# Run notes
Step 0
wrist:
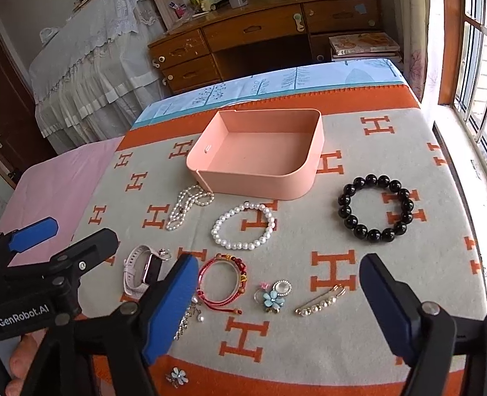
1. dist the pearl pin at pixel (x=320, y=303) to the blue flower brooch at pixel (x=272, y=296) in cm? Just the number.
4.7
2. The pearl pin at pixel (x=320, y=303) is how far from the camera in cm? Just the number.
22.3
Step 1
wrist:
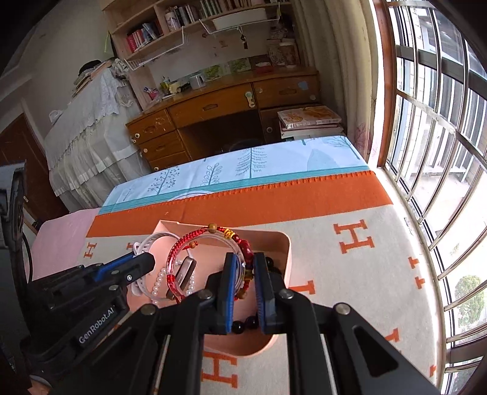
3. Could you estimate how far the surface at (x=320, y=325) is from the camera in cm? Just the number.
6.2
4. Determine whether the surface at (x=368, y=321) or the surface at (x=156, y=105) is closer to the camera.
surface at (x=368, y=321)
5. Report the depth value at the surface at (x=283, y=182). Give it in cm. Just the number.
30.1
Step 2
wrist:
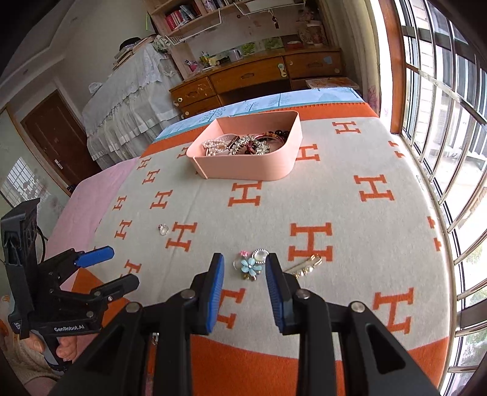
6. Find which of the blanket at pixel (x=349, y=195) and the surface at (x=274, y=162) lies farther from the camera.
surface at (x=274, y=162)
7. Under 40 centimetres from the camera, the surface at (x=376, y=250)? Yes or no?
Yes
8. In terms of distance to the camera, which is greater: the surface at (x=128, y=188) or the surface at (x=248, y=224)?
surface at (x=128, y=188)
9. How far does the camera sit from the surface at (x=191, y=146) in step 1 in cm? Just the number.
113.8
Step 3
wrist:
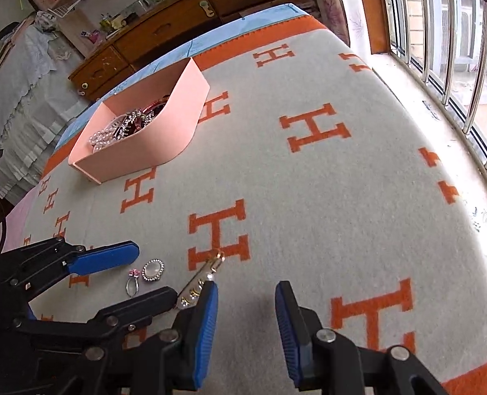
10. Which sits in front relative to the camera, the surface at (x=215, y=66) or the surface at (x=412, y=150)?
surface at (x=412, y=150)
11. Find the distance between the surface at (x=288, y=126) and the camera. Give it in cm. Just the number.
19.5
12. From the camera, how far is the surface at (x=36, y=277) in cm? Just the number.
12.1
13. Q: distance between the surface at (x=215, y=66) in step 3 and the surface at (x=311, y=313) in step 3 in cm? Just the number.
32.8
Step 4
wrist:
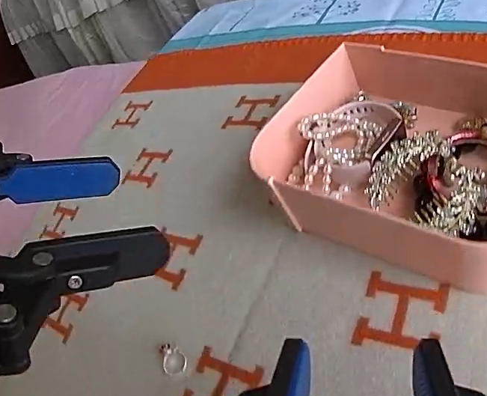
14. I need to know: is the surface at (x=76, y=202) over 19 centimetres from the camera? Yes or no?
Yes
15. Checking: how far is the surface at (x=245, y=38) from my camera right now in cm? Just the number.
51.2
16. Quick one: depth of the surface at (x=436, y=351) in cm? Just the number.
10.0
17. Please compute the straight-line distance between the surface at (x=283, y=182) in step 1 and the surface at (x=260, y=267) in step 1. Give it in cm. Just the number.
22.3
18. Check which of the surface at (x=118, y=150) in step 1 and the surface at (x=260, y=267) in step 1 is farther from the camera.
surface at (x=118, y=150) in step 1
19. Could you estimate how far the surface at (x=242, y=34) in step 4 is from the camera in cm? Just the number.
52.2
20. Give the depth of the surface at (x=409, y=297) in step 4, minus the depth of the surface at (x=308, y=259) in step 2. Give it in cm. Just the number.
5.1
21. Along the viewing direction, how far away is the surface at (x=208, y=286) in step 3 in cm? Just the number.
11.3
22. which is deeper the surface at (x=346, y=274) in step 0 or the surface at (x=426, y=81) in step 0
surface at (x=426, y=81) in step 0
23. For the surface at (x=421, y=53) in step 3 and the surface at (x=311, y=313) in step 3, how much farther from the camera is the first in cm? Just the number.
48.7
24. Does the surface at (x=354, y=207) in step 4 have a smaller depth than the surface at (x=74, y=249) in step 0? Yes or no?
No
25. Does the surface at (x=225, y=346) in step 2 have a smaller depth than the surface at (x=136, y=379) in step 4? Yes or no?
Yes
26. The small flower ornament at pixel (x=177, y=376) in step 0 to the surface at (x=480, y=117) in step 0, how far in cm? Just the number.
109.8
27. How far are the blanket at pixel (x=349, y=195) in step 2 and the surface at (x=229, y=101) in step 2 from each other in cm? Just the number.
125.4
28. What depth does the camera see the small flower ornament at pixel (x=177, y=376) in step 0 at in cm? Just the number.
21.9
